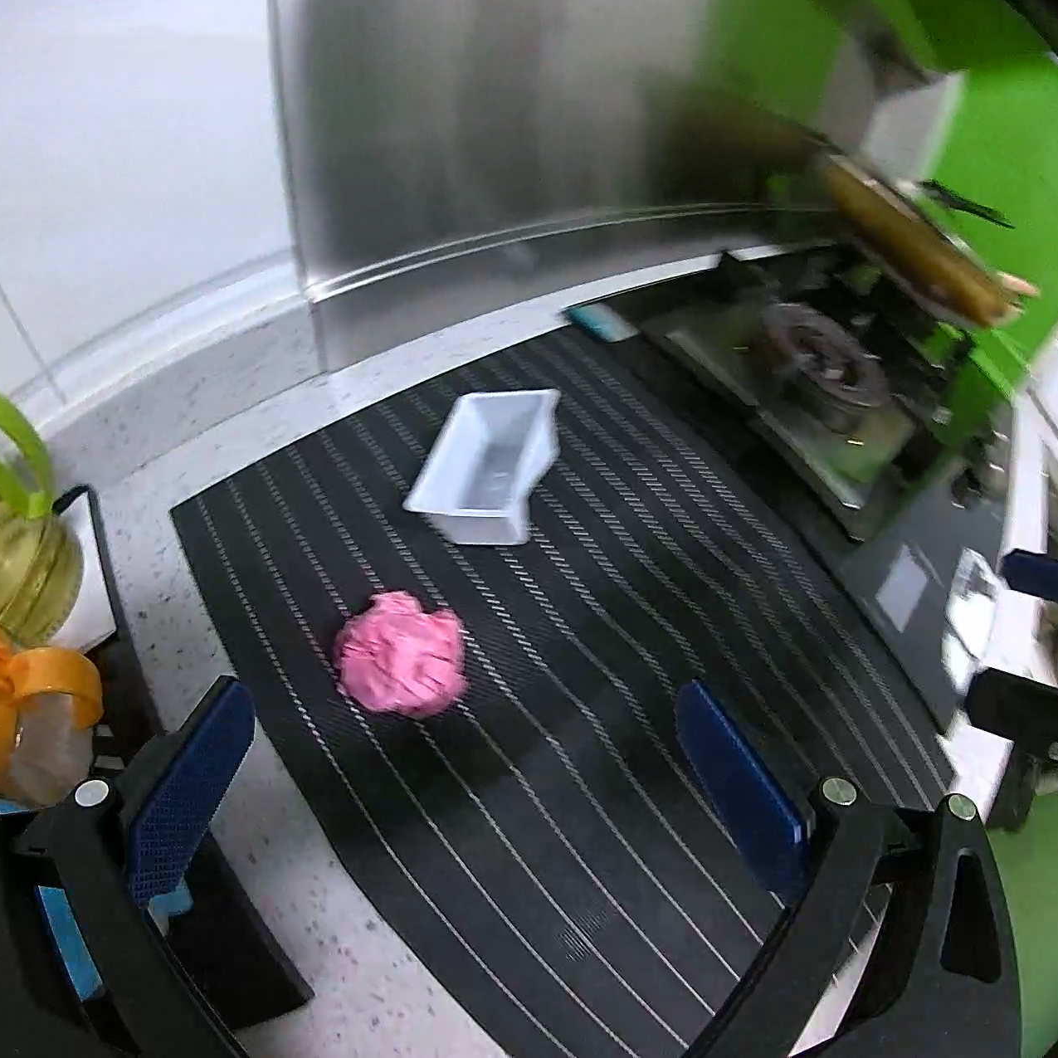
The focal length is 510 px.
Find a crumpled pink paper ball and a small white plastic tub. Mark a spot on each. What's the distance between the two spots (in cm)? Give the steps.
Crumpled pink paper ball: at (401, 665), depth: about 18.2 cm
Small white plastic tub: at (484, 470), depth: about 27.5 cm
Offset across the image: about 9.0 cm
Depth offset = 27.5 - 18.2 = 9.3 cm
Straight-line distance = sqrt(offset across the image^2 + depth offset^2) = sqrt(9.0^2 + 9.3^2) = 12.9 cm
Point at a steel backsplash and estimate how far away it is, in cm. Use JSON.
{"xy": [500, 146], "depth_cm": 25.0}
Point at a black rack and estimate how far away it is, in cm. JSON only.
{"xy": [136, 701], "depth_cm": 20.0}
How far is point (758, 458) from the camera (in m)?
0.294
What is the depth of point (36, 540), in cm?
18.8
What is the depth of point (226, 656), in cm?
21.8
